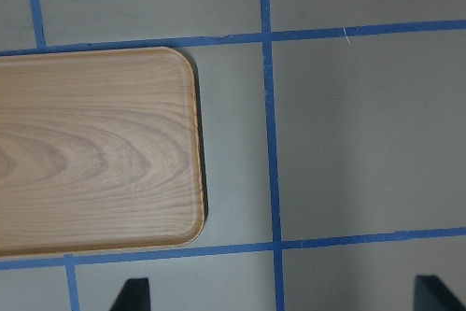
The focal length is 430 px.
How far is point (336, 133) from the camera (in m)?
0.493
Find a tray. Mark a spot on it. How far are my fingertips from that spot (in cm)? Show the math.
Where the fingertips would meet: at (278, 287), depth ≈ 16.0 cm
Tray: at (73, 153), depth ≈ 48.5 cm
Forward = object depth - fingertip depth = 48.5 - 16.0 = 32.5 cm
Right of the fingertips ≈ -20.5 cm
Down from the fingertips ≈ -3.4 cm
Total distance = √(forward² + right² + down²) = √(32.5² + (-20.5)² + (-3.4)²) = 38.6 cm
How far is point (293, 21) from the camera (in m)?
0.473
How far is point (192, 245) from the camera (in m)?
0.508
